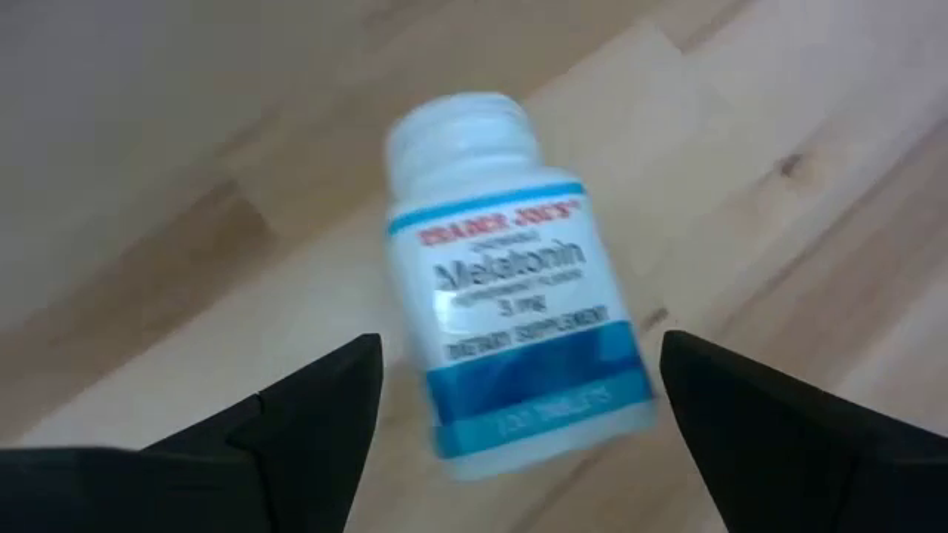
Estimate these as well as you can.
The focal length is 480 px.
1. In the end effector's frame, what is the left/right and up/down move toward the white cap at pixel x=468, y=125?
Aligning the claw with the white cap at pixel x=468, y=125 in the end effector's frame takes 1.3 centimeters left and 4.9 centimeters up.
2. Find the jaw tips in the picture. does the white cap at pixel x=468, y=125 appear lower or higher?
In the picture, the white cap at pixel x=468, y=125 appears higher than the jaw tips.
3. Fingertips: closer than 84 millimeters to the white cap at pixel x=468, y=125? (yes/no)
Yes.
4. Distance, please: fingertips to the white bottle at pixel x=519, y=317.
The white bottle at pixel x=519, y=317 lies roughly 1.3 centimeters from the fingertips.
